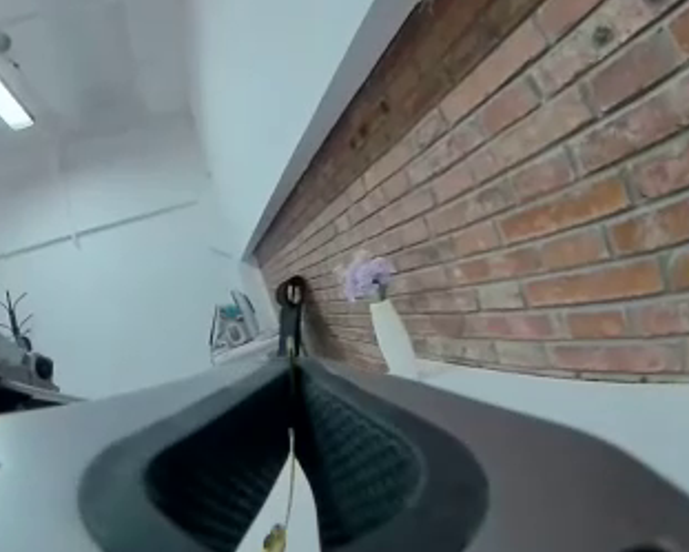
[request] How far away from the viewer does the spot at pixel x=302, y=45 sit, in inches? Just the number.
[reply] 25.8
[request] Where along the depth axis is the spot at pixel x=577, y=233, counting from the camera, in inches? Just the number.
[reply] 18.0
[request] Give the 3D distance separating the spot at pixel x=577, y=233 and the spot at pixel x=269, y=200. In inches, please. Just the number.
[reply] 47.4
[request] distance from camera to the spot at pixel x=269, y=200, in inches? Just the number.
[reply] 55.7
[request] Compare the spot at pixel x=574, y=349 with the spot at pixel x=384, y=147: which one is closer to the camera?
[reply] spot at pixel x=574, y=349
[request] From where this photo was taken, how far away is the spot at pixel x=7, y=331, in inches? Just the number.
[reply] 92.2
